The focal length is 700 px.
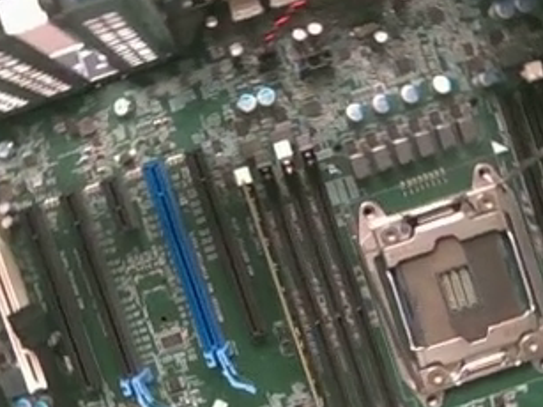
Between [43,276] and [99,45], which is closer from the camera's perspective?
[99,45]

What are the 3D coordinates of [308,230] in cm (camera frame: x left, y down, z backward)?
(-1.7, 1.3, -32.2)

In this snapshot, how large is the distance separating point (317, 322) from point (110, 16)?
0.541 feet

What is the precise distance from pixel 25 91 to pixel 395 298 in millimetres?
187

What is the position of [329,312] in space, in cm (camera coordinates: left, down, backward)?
(-2.7, 5.1, -32.4)

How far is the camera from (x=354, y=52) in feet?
1.064

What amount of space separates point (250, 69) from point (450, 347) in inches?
6.24

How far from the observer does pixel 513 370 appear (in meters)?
0.326

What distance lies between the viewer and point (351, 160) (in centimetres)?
31.8

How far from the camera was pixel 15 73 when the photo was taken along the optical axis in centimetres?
26.2

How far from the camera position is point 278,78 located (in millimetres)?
325

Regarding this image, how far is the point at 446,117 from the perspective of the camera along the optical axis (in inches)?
12.73

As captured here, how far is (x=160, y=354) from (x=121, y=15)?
16.3 cm

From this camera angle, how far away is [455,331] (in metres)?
0.322

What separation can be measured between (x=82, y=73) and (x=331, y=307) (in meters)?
0.152

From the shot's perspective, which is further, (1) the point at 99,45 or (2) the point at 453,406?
(2) the point at 453,406

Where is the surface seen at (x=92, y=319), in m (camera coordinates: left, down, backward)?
(0.085, 0.055, -0.329)

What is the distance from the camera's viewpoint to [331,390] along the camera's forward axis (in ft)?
1.063

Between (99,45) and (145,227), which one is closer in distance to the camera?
(99,45)

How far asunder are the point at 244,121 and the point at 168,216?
56 mm

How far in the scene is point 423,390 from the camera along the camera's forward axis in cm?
32.1
